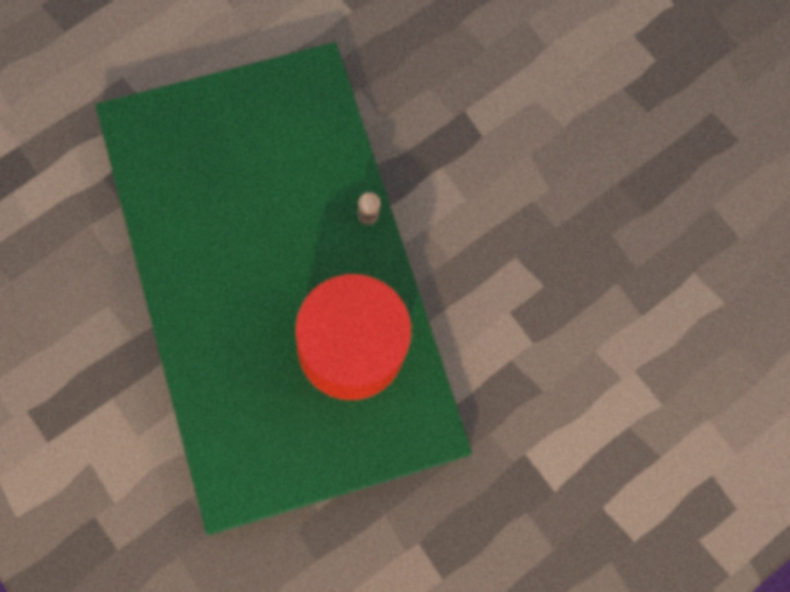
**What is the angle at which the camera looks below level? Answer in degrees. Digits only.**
74

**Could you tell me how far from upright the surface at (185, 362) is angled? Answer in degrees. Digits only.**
90

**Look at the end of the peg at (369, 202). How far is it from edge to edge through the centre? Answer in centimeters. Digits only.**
0.8

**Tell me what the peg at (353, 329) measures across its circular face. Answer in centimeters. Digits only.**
4.2

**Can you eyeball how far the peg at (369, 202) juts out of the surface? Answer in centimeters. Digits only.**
1.5

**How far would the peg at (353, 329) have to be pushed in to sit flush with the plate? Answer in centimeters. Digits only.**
3.1

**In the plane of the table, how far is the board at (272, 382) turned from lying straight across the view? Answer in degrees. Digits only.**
72

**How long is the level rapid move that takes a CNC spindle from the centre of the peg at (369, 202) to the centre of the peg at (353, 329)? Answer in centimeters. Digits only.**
5.6

